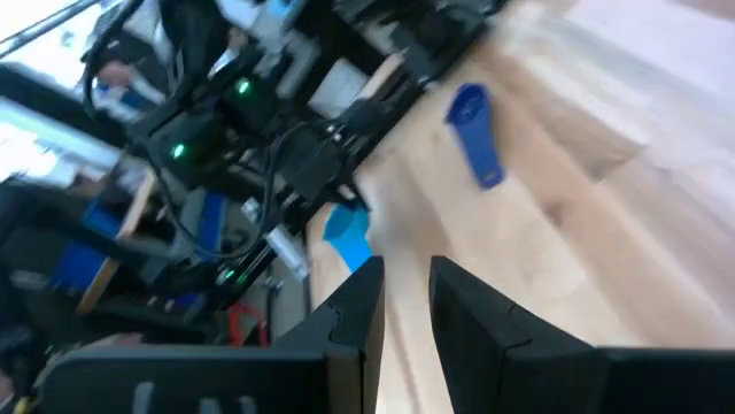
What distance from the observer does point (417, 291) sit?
38.4 cm

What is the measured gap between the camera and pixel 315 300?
0.532 meters

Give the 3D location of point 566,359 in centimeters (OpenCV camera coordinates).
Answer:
(2.5, 1.9, 4.7)

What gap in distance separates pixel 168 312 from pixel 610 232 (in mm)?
2954

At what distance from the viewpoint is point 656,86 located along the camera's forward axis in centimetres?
27.7

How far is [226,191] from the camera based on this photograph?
0.584 m

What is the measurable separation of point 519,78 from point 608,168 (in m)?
0.156

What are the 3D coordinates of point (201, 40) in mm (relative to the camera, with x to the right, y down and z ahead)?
(-148, -145, 316)

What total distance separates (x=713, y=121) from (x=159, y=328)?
2989mm

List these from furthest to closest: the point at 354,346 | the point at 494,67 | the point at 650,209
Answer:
the point at 494,67
the point at 650,209
the point at 354,346

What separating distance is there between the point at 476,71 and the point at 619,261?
29.1cm

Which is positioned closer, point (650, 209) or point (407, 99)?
point (650, 209)

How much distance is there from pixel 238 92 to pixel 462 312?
0.308m

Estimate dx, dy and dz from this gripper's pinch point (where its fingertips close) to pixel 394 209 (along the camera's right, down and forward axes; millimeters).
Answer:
(16, -19, 363)

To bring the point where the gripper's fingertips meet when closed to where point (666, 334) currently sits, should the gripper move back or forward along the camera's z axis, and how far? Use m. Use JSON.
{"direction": "forward", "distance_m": 0.106}

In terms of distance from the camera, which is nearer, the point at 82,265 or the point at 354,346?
the point at 354,346

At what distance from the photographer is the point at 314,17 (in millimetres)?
784

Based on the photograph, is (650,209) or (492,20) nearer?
(650,209)

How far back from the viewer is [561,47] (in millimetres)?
365

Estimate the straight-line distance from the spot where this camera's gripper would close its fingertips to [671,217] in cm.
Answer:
22.2

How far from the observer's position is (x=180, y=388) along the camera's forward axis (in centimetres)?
3.4

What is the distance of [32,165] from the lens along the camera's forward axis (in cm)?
319.1

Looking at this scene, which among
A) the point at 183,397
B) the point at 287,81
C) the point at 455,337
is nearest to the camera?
the point at 183,397

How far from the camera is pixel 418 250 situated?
1.337 feet

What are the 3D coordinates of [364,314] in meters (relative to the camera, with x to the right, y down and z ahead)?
(-0.002, 0.020, 0.072)

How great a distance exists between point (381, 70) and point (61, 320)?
8.634 ft

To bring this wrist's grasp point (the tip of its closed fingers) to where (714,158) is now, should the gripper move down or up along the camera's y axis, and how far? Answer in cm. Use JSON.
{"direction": "up", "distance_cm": 5.1}
